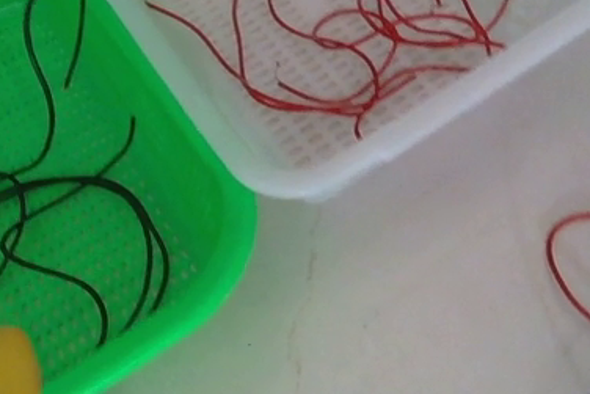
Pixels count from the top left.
From fingertips to the white basket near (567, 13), what's the distance? 0.28 meters
